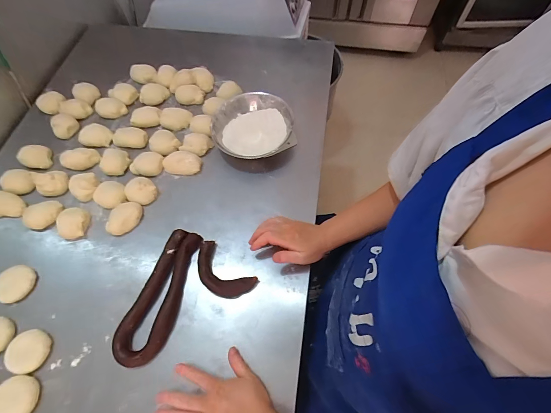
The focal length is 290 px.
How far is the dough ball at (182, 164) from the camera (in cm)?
65.4
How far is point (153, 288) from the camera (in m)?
0.52
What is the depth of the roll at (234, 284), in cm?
54.9
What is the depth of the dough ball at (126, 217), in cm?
60.0
